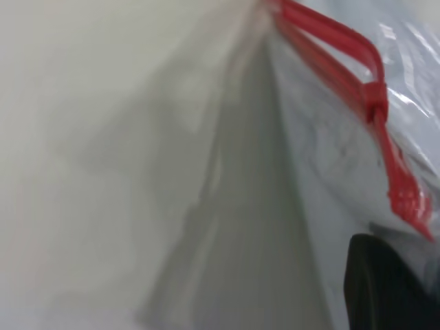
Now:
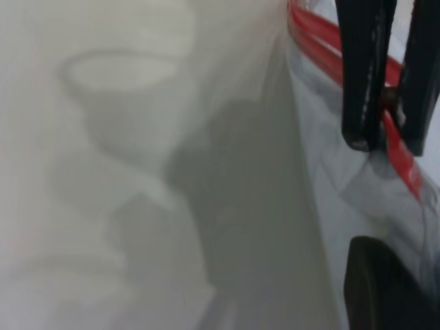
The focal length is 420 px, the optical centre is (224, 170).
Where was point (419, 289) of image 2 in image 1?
on the gripper
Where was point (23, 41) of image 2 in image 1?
out of view
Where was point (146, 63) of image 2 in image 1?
out of view
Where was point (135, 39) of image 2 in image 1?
out of view
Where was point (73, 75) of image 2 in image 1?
out of view
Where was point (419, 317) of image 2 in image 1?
on the gripper
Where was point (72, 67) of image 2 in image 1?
out of view
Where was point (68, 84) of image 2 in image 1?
out of view
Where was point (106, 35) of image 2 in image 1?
out of view
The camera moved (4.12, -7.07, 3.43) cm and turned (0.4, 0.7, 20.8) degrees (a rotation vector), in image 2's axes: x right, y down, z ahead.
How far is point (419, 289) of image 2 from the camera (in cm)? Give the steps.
In image 1: it moves with the camera, so can't triangulate
Estimated depth ~ 9.5 cm
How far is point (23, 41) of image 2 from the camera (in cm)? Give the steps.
In image 1: out of view, so can't triangulate
Estimated depth ~ 25.9 cm
